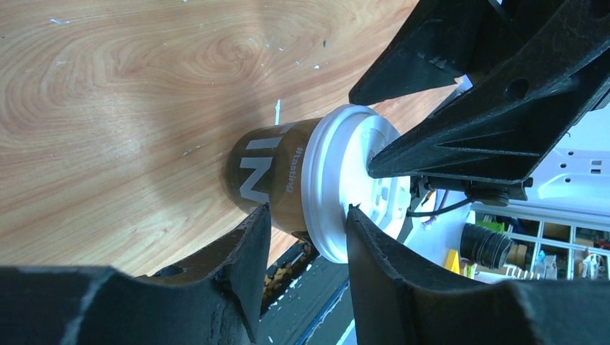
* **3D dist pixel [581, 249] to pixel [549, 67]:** 503.4 cm
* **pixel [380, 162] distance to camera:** 16.3 cm
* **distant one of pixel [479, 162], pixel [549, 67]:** pixel [479, 162]
